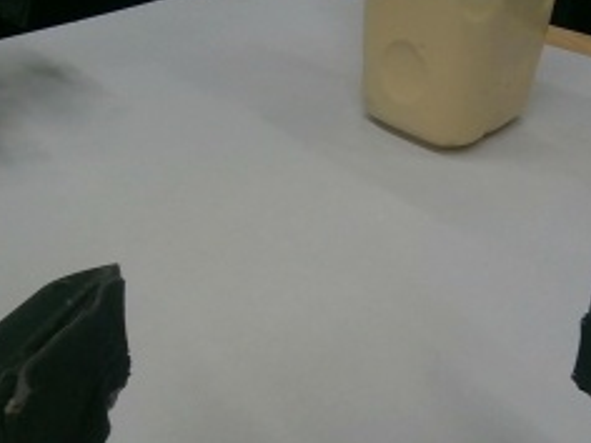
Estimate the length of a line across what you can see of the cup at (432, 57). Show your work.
Physical size ≈ 9.6 cm
Edge pixels: (364, 57), (539, 57)
Apparent size = 539 - 364 = 175 px
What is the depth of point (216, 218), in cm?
27.3
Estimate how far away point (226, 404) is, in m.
0.193
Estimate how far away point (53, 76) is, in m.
0.418
